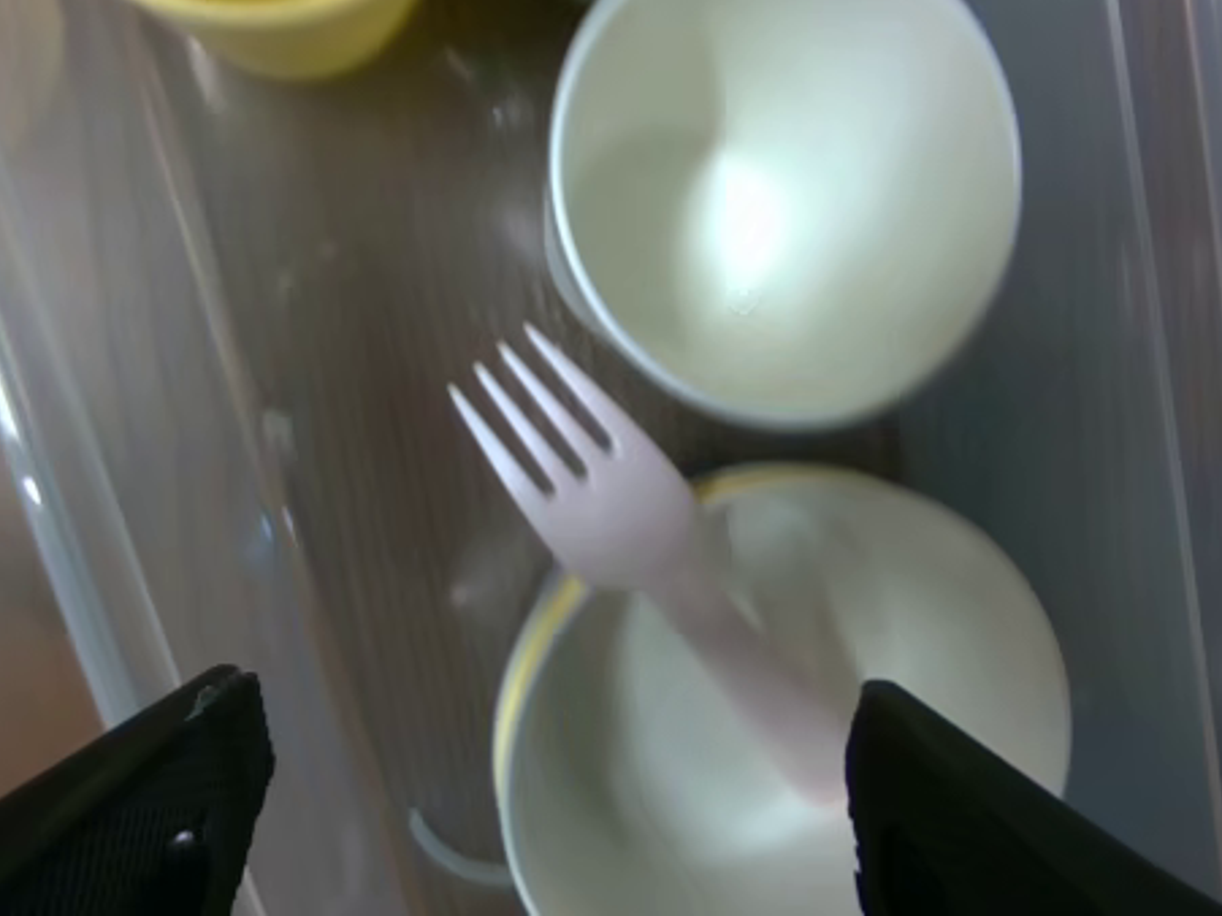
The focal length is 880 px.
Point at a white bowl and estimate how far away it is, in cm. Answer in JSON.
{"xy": [749, 180], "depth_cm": 21.7}
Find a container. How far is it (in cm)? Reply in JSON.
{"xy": [242, 250], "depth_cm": 20.9}
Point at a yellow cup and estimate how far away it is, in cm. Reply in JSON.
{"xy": [296, 6], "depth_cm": 11.7}
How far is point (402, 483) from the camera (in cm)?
22.1
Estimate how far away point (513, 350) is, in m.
0.22
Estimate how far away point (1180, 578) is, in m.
0.26
